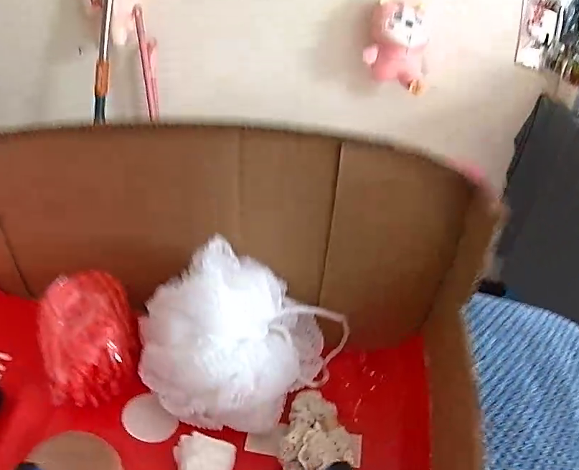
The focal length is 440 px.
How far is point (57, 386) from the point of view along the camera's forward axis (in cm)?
19.9

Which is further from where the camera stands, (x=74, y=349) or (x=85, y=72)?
(x=85, y=72)

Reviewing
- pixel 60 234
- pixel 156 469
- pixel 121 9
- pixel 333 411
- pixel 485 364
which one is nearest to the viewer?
pixel 156 469

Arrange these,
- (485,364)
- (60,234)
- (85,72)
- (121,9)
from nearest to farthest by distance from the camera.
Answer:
1. (60,234)
2. (485,364)
3. (121,9)
4. (85,72)

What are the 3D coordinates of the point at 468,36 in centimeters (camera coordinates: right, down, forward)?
(50.4, -55.6, 104.2)

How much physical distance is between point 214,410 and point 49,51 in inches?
53.09

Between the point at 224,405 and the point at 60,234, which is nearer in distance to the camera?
the point at 224,405

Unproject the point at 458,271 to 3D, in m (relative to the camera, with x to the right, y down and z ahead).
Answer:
(0.090, 0.014, 0.222)

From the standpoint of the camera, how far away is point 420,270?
0.239 metres

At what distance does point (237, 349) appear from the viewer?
0.199 metres

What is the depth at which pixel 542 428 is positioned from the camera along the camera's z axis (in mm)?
248

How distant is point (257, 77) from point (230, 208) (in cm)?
104.0

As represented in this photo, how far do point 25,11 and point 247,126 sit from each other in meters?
1.317

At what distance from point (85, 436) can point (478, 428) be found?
7.63 inches

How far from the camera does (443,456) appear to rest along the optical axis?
7.12 inches

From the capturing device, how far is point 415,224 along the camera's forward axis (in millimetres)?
223

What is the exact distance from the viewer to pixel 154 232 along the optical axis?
244 mm

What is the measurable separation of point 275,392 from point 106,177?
14.5 centimetres

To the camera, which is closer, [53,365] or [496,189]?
[53,365]

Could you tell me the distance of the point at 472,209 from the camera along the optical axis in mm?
206

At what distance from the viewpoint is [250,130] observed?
206mm

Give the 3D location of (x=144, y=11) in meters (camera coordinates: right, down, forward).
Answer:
(-0.345, -0.643, 1.070)

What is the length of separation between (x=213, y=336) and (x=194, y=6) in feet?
3.648
